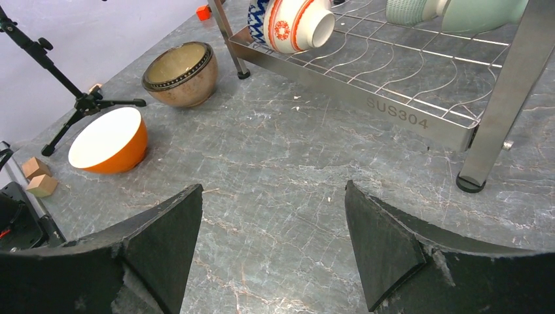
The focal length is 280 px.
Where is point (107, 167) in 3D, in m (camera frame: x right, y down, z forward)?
(-0.232, 0.014, 0.387)

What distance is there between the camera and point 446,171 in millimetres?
283

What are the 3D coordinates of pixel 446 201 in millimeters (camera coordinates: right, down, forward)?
(161, 41, 264)

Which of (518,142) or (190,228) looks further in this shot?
(518,142)

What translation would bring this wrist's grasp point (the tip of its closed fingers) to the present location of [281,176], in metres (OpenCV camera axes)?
(0.008, 0.006, 0.191)

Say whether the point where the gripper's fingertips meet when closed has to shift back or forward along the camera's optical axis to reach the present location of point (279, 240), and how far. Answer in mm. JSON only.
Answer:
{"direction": "forward", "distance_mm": 141}

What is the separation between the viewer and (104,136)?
17.42 inches

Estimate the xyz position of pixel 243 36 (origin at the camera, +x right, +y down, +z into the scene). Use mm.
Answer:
(-53, -199, 461)

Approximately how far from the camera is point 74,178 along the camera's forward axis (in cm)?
46.3

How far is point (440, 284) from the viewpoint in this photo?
0.207 feet

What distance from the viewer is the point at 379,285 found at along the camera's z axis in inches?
3.94

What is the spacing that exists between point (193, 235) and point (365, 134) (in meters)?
0.265

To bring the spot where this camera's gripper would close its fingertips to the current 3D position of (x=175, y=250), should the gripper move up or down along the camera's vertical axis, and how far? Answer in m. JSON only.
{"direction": "down", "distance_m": 0.018}

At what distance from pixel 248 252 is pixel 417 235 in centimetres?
23.6

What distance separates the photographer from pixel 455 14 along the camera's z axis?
314mm

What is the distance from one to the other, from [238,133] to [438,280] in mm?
366

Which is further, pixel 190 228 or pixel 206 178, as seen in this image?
pixel 206 178

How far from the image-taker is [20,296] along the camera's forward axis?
4.7 centimetres

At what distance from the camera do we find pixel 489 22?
0.994 ft

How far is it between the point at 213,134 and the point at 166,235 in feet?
1.115

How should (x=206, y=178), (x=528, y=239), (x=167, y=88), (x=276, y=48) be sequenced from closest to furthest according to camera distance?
(x=528, y=239) → (x=206, y=178) → (x=276, y=48) → (x=167, y=88)

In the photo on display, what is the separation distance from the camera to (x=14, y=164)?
55.1 cm

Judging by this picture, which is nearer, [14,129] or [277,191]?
[277,191]

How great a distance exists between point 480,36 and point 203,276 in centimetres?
47.1

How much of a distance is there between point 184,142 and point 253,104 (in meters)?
0.121

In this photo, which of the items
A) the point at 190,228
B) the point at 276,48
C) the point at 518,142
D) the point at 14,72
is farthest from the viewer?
the point at 14,72

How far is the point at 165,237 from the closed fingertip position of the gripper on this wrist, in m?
0.065
